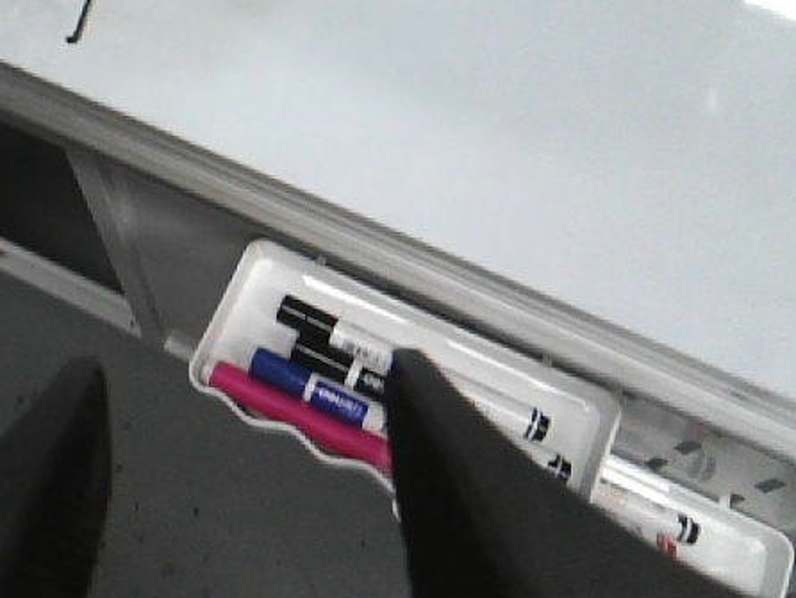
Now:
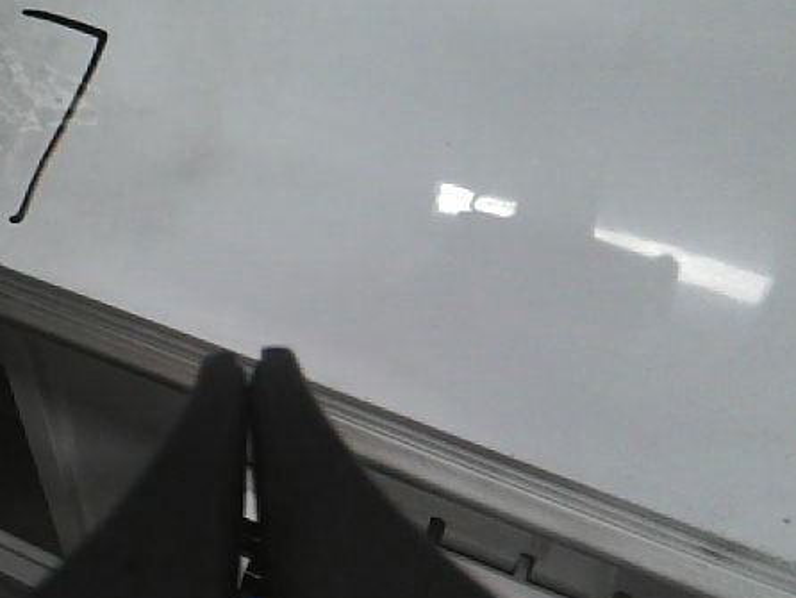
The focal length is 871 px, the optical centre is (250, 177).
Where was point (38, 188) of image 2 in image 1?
[93, 8]
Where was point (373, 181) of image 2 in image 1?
[449, 25]
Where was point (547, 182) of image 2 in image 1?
[638, 40]
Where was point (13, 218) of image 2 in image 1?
[69, 38]
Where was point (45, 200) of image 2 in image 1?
[101, 22]
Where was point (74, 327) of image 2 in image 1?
[135, 150]
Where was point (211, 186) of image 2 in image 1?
[275, 19]
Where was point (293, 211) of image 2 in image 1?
[361, 51]
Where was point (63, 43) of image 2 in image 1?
out of view
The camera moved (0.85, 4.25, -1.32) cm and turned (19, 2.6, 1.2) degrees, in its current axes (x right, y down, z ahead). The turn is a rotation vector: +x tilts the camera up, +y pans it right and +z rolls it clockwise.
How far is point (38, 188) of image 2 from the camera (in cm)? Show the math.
In image 1: (93, 8)
Lens distortion: small
Without the rotation = (93, 8) rotated by (-19, -2.6, -1.2) degrees = (52, 303)
Disparity in y = 303 - 188 = 115 px
Pixels from centre = 303 - 177 = 126 px
Depth = (focal length * move down - pixels from centre * move ahead) / disparity = (871 * 4.25 - 126 * (-1.32)) / 115 = (3701.75 - (-166.32)) / 115 = 3868.07 / 115 = 33.6 cm
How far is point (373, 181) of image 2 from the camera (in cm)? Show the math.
In image 1: (449, 25)
Lens distortion: small
Without the rotation = (449, 25) rotated by (-19, -2.6, -1.2) degrees = (407, 313)
Disparity in y = 313 - 181 = 132 px
Pixels from centre = 313 - 177 = 136 px
Depth = (focal length * move down - pixels from centre * move ahead) / disparity = (871 * 4.25 - 136 * (-1.32)) / 132 = (3701.75 - (-179.52)) / 132 = 3881.27 / 132 = 29.4 cm
